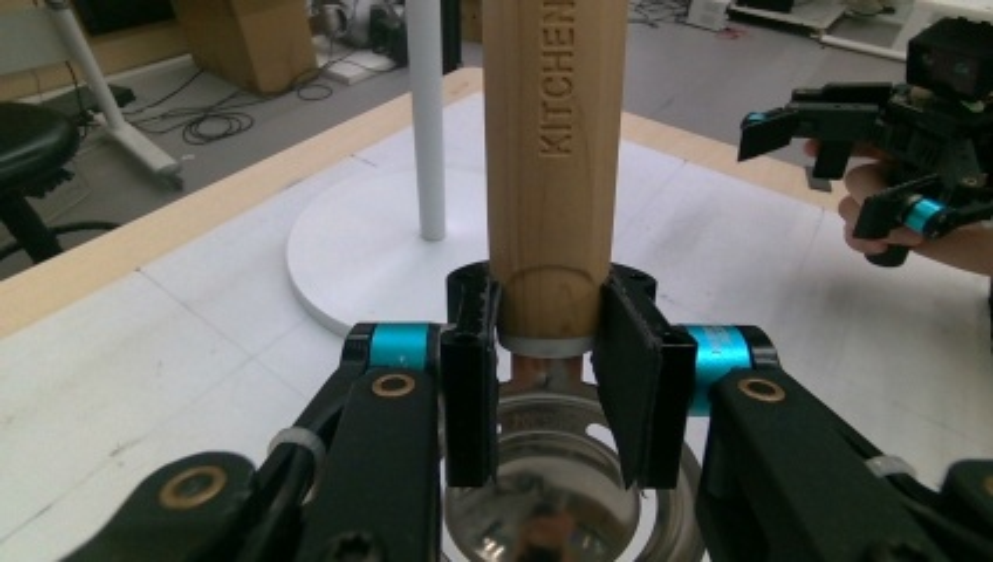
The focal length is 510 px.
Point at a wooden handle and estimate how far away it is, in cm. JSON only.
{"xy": [553, 40], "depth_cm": 7.9}
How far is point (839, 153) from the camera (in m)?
0.311
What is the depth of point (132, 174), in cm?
152.3
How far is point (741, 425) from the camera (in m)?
0.062
